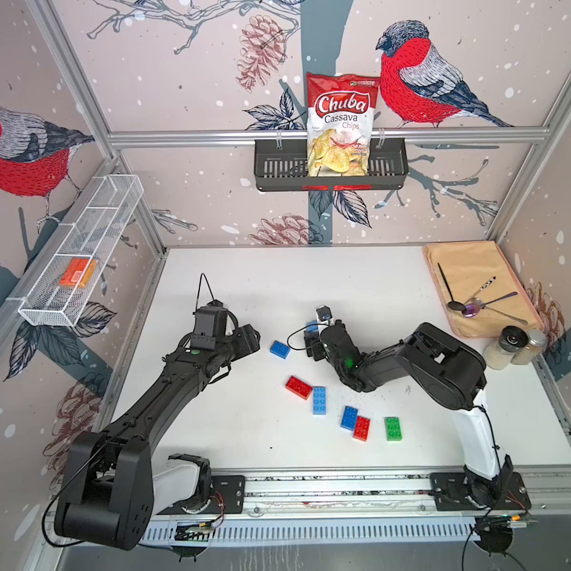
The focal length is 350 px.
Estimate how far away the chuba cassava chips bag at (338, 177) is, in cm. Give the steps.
Opposite edges: (310, 177), (366, 177)
Physical span ≈ 14.8 cm
Span in pixels = 366 - 310 = 56 px
Depth = focal length * physical span / span in pixels = 350 * 14.8 / 56 = 92.5 cm
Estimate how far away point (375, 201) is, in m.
1.167
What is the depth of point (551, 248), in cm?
94.9
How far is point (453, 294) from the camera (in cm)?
108.6
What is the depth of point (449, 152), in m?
1.020
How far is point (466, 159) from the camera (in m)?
1.055
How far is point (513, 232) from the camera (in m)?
1.168
